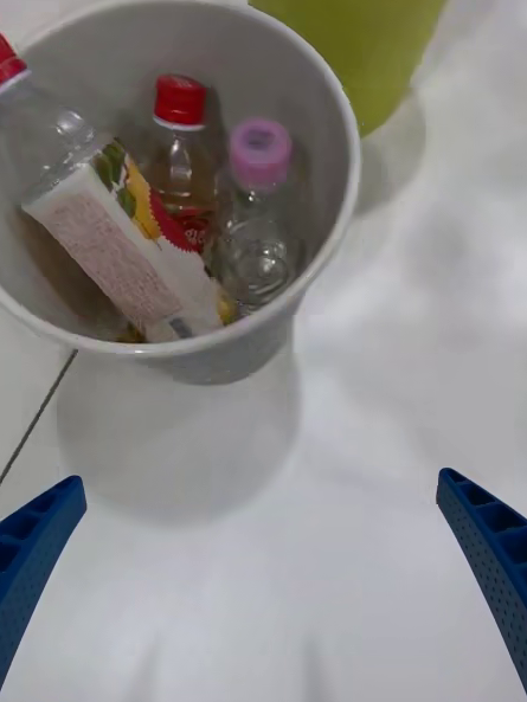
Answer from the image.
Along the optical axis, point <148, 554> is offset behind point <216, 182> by 9.5 cm.
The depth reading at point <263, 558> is 39.7 cm.
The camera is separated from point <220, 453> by 41.9 cm.
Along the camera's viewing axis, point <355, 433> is 42.1 cm out.
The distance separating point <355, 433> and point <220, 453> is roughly 12.3 cm.
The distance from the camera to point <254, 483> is 41.2 cm.
